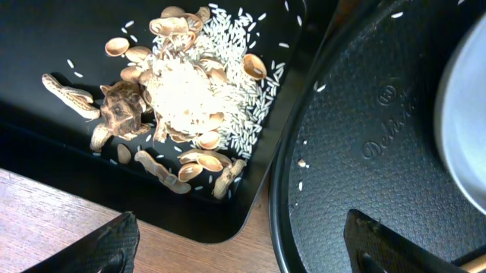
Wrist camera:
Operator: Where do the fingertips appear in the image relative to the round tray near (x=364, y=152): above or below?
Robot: In the image, the fingertips are below the round tray near (x=364, y=152).
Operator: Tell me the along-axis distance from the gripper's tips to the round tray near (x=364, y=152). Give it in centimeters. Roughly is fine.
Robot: Roughly 9 centimeters.
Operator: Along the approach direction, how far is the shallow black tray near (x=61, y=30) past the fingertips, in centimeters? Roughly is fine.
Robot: Still 13 centimeters.
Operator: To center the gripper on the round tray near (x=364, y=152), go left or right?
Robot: The answer is right.
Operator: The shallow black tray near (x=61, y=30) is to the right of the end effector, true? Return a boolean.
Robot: False
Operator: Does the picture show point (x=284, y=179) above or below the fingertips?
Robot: In the picture, point (x=284, y=179) is above the fingertips.
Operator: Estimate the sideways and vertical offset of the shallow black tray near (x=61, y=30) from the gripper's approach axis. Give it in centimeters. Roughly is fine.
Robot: Shift 13 centimeters left and 6 centimeters up.
